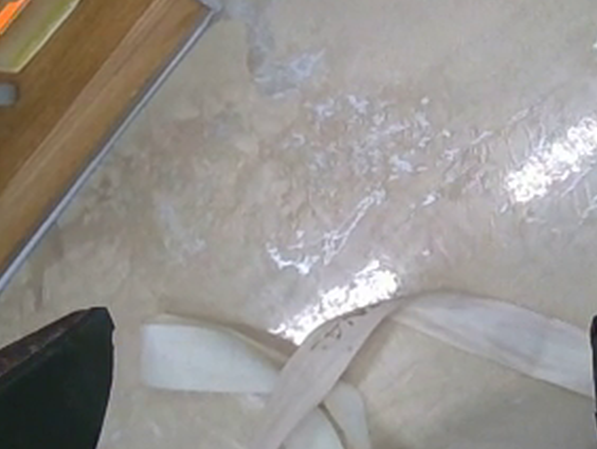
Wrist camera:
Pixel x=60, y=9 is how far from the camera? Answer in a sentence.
The picture puts pixel x=60, y=9 at a depth of 35.8 centimeters.
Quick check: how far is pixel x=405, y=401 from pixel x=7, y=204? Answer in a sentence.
The vector from pixel x=405, y=401 to pixel x=7, y=204 has a length of 18.9 centimeters.
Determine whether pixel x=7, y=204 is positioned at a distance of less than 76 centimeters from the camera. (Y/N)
Y.
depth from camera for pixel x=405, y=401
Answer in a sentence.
In this image, the depth of pixel x=405, y=401 is roughly 33.4 centimeters.
